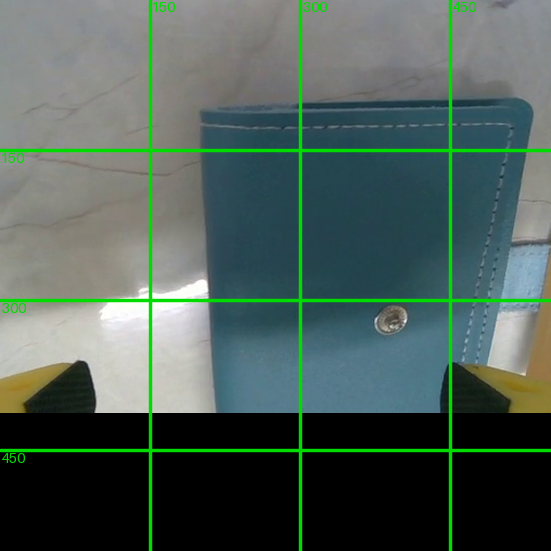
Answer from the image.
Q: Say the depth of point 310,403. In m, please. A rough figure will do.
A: 0.11 m
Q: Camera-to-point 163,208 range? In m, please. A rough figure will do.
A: 0.11 m
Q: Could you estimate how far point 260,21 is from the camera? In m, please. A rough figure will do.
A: 0.10 m
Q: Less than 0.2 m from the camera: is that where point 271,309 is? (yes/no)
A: Yes
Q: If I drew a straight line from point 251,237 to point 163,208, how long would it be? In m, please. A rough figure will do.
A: 0.03 m
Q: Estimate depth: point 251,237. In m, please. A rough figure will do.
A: 0.10 m
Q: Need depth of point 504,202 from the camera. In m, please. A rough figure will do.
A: 0.10 m
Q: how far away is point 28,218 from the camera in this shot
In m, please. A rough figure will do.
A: 0.10 m
